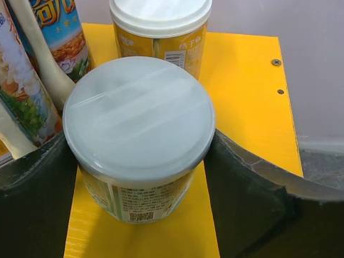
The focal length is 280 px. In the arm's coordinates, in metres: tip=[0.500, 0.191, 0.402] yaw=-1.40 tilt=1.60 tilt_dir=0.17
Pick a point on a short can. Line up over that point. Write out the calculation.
Short can: at (139, 130)
Going straight down, the gripper lands at: (141, 134)
Offset right in the picture ≈ 0.001 m
Offset up in the picture ≈ -0.018 m
Picture right, in the arm's axes = (cos(yaw), sin(yaw)) = (cos(-1.40), sin(-1.40)) = (0.170, -0.985)
Picture up, in the arm's axes = (-sin(yaw), cos(yaw)) = (0.985, 0.170)
Move = offset right × picture right + offset up × picture up = 0.001 × (0.170, -0.985) + (-0.018) × (0.985, 0.170) = (-0.018, -0.004) m
Goal = tip + move = (0.500, 0.191) + (-0.018, -0.004) = (0.482, 0.187) m
Distance to move = √((-0.018)² + (-0.004)²) = 0.018 m
Lined up already (within 0.02 m)? 0.018 < 0.02, so yes
